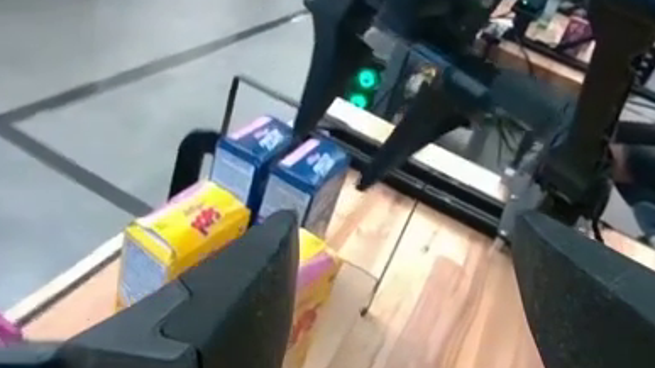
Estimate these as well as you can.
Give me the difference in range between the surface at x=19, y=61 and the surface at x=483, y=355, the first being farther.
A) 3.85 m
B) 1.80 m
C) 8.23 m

B

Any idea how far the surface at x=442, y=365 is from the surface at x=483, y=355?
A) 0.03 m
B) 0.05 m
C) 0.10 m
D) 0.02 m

B

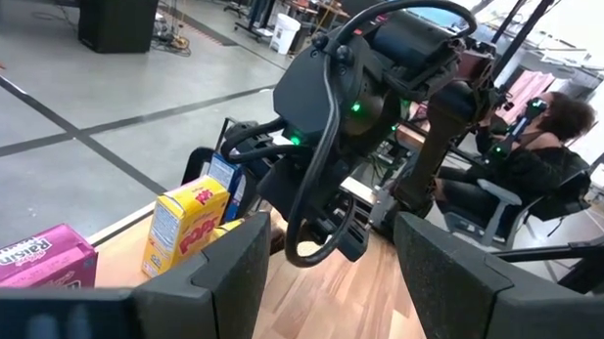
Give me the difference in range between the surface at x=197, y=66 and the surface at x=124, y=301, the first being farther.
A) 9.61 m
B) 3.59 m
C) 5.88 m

B

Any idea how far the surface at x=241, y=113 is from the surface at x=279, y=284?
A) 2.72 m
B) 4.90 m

A

